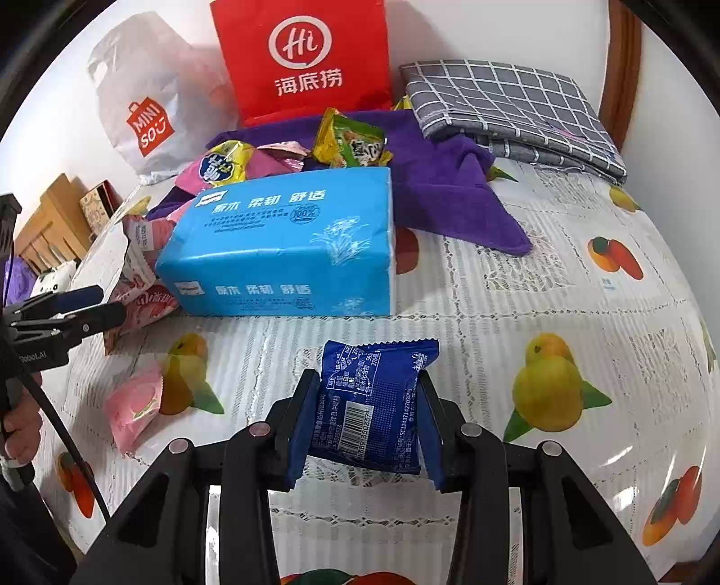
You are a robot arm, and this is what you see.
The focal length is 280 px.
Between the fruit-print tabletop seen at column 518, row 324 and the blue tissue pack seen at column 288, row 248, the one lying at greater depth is the fruit-print tabletop.
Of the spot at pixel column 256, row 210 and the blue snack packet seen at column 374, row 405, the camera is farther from the spot at pixel column 256, row 210.
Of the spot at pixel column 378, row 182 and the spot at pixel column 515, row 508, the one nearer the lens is the spot at pixel column 515, row 508.
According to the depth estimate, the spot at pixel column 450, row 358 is 0.154 metres from the camera.
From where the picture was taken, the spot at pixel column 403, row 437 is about 0.100 metres away.
